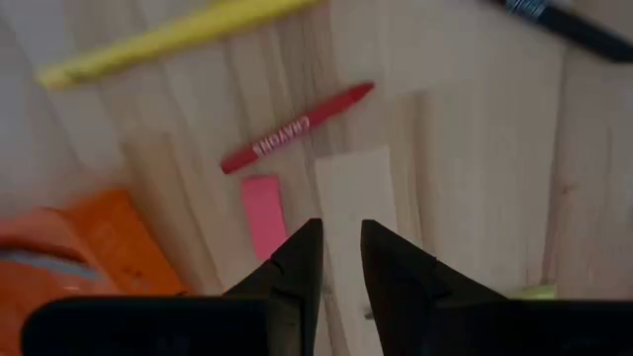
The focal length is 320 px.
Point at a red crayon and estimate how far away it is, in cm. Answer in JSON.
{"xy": [296, 129], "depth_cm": 16.2}
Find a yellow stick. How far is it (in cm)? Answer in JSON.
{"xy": [169, 37], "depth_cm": 14.0}
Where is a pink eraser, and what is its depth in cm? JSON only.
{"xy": [263, 215], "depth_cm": 18.1}
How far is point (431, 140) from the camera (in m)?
0.17
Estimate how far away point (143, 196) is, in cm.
17.5
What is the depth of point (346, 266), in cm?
20.0
